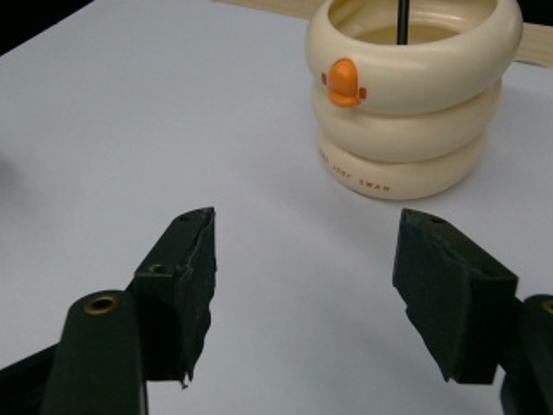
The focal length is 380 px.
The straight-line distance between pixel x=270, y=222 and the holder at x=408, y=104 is 11 cm.
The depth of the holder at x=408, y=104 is 17 cm.
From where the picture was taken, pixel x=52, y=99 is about 39 cm away.
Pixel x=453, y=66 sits 16 cm from the camera.
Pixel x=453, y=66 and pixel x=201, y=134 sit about 20 cm from each other.
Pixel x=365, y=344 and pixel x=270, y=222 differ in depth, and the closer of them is pixel x=365, y=344.
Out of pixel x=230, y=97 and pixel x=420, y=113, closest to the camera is pixel x=420, y=113.
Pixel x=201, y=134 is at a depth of 31 cm.
